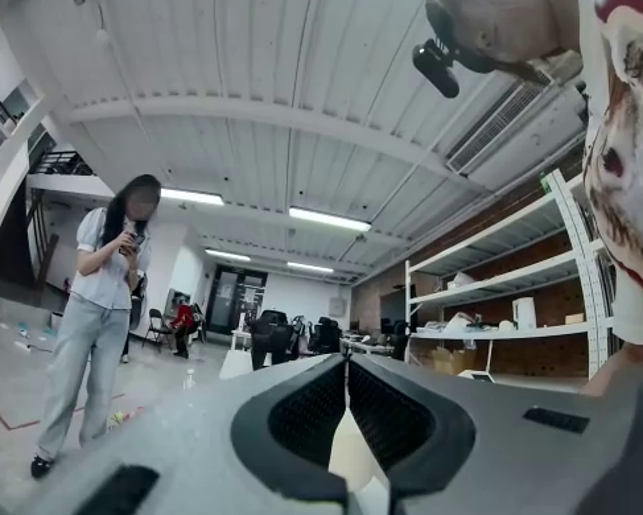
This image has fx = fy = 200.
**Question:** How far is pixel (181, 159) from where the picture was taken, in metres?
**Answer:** 2.535 m.

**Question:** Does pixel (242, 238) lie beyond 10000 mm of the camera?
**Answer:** No.

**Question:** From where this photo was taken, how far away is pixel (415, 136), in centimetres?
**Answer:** 182.0 cm.

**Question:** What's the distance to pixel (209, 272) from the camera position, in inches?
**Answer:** 219.5 in.

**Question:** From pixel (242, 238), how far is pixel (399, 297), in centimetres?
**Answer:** 420.0 cm.

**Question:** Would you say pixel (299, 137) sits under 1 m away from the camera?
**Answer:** No.

